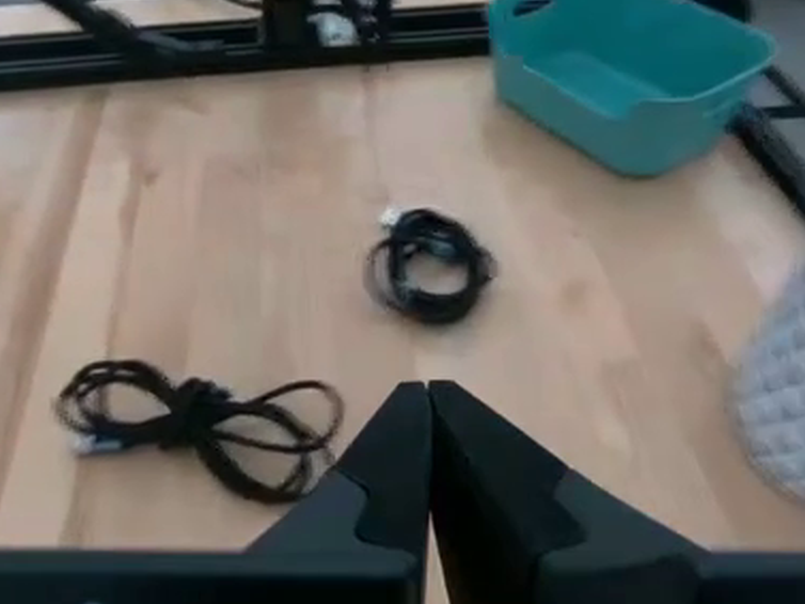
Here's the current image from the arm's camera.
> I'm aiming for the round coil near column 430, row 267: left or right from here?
For the round coil near column 430, row 267, it's right.
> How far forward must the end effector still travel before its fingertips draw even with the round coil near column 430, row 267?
34.2 cm along the approach axis.
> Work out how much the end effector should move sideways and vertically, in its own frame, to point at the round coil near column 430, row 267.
It's 3.8 cm right and 9.3 cm down.
